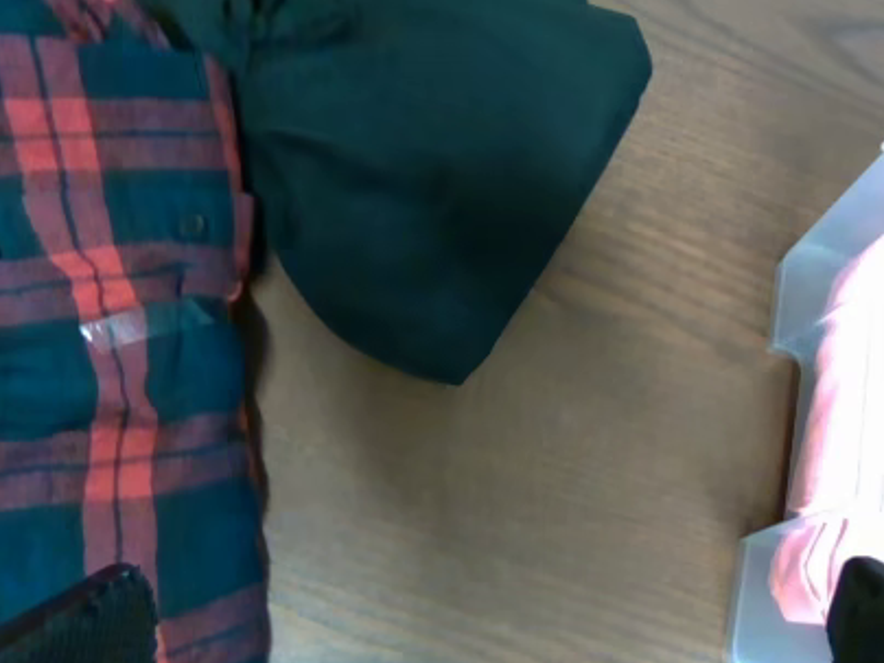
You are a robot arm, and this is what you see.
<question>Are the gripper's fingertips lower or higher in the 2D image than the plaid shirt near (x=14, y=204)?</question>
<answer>lower</answer>
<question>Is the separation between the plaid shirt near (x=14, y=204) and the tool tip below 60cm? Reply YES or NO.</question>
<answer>YES</answer>
